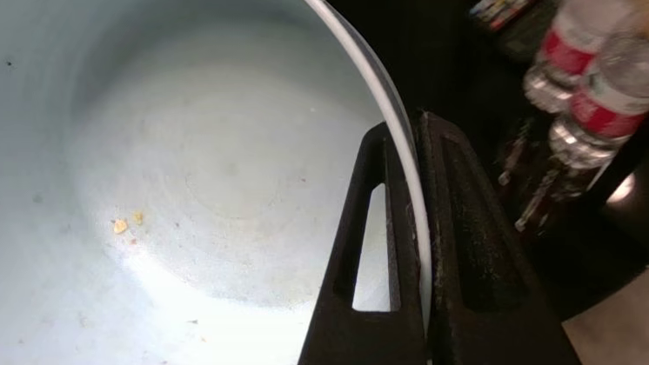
<question>Judging by depth only, is the point at (572, 109) nearer to the viewer than the point at (485, 5)? (Y/N)</question>
<answer>Y</answer>
<question>Camera distance of the point at (25, 89)?</question>
<answer>about 8.8 inches</answer>
<question>Would the point at (578, 207) be more than 9 inches from the camera in this shot? (Y/N)</question>
<answer>Y</answer>
<question>is the point at (571, 28) further away than 30 inches from cam
(Y/N)</question>
<answer>N</answer>
<question>What's the camera depth reading for the point at (608, 247)?</question>
<answer>about 19.6 inches</answer>
